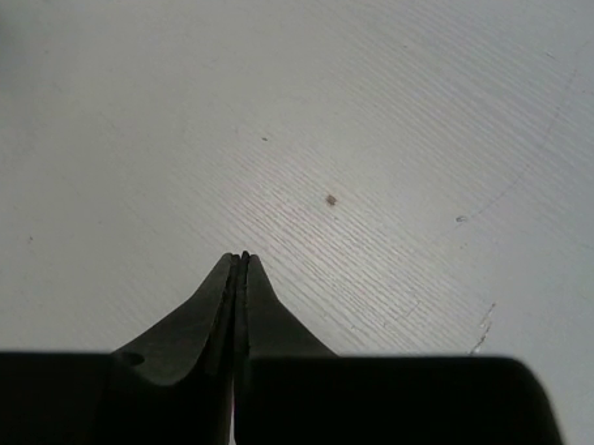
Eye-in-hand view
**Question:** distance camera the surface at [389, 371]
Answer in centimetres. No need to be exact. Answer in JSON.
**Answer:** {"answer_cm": 3}

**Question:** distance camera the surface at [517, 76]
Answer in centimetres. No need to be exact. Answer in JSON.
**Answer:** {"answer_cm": 31}

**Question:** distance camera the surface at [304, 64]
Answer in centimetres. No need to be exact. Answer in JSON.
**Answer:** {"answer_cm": 32}

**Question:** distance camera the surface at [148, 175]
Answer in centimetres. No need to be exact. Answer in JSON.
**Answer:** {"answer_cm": 31}

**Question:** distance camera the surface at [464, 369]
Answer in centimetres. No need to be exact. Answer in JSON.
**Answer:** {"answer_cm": 3}

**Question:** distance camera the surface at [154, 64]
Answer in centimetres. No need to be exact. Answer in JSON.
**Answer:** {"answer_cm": 33}

